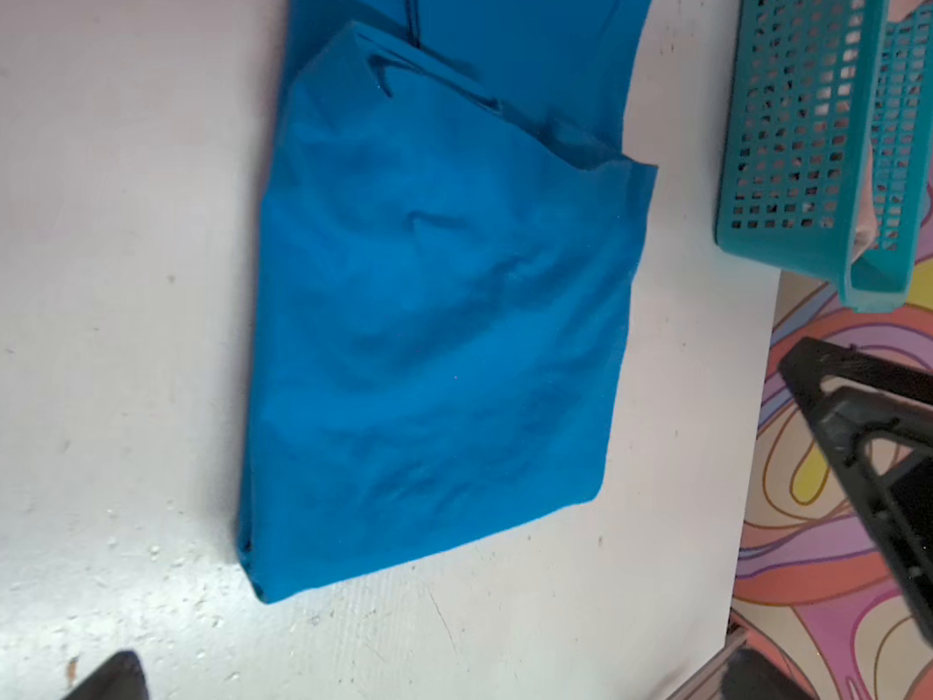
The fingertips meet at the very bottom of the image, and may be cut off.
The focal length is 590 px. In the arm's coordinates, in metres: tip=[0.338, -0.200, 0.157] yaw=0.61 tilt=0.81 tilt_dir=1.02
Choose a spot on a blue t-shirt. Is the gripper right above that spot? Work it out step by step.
Blue t-shirt: pixel (443, 311)
Spot straight below the gripper: (125, 459)
Error right in the picture ≈ 0.144 m
Error up in the picture ≈ 0.036 m
Picture right, in the arm's axes = (cos(yaw), sin(yaw)) = (cos(0.61), sin(0.61)) = (0.820, 0.573)
Picture up, in the arm's axes = (-sin(yaw), cos(yaw)) = (-0.573, 0.820)
Move = error right · picture right + error up · picture up = 0.144 · (0.820, 0.573) + 0.036 · (-0.573, 0.820) = (0.097, 0.112) m
Target = tip + move = (0.338, -0.200) + (0.097, 0.112) = (0.435, -0.088) m
Distance to move = √(0.097² + 0.112²) = 0.148 m
Lined up (within 0.02 m)? 0.148 ≥ 0.02, so no
